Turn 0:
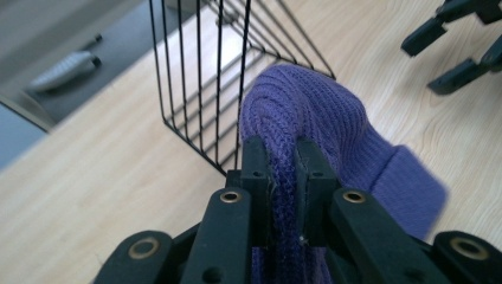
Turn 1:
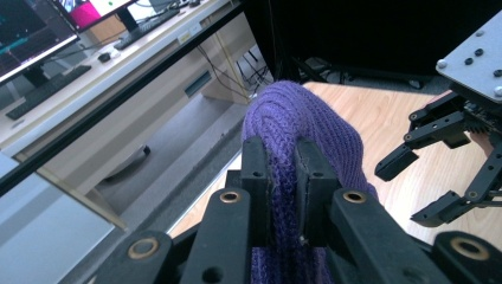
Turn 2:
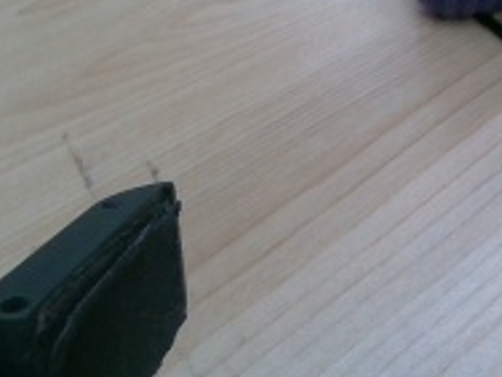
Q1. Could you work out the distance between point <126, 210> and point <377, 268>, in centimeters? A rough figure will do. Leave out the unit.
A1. 11

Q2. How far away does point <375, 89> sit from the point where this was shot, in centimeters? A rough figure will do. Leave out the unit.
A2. 22

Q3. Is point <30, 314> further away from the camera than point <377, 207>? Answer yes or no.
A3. no

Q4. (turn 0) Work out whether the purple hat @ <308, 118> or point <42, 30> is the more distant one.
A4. point <42, 30>

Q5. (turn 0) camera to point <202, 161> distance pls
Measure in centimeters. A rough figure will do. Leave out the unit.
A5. 32

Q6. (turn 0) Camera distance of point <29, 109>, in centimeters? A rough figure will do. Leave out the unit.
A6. 121

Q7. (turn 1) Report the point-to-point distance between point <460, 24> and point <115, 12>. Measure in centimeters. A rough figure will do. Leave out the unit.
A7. 170

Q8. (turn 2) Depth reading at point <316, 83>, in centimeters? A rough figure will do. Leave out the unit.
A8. 22

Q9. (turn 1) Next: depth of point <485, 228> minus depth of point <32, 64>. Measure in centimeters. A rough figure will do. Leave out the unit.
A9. -91

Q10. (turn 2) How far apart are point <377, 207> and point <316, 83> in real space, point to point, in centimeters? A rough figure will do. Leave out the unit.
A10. 6

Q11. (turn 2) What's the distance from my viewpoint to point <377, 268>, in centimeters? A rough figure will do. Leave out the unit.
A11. 18

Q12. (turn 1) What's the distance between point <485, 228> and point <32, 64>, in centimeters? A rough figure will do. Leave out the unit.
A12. 176

